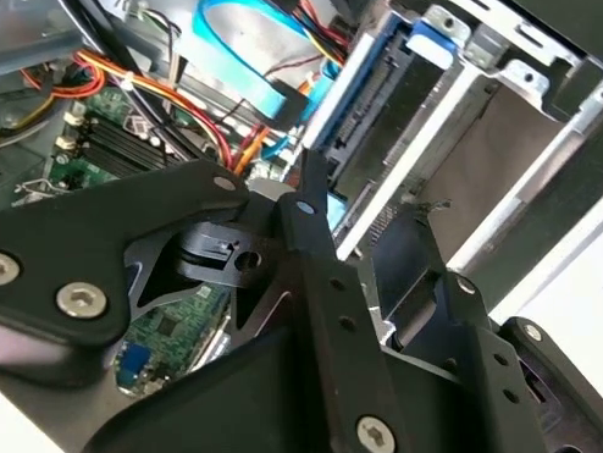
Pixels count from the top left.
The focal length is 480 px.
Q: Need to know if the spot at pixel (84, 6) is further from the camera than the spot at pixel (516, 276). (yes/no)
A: Yes.
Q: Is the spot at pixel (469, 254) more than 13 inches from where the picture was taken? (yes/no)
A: No.
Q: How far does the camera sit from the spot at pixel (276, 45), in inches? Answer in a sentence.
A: It's about 13.0 inches away.
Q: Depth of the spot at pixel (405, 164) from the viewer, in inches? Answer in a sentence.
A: I'd estimate 7.8 inches.
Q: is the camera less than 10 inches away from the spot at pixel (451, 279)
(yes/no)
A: Yes.
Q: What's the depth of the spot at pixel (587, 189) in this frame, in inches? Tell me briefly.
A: 6.8 inches or so.
